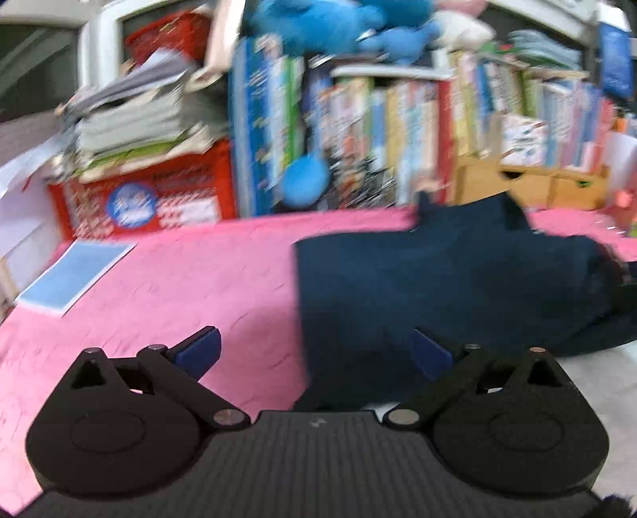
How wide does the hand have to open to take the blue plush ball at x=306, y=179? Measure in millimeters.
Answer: Looks like 62 mm.
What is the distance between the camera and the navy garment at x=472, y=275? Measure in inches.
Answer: Roughly 10.0 in from the viewpoint.
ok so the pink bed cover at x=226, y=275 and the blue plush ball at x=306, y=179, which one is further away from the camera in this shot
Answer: That's the blue plush ball.
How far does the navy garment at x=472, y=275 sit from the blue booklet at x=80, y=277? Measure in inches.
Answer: About 19.0 in.
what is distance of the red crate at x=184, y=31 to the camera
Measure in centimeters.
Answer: That's 30.8 cm.
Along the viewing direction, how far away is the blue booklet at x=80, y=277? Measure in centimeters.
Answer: Close to 32.0 cm.
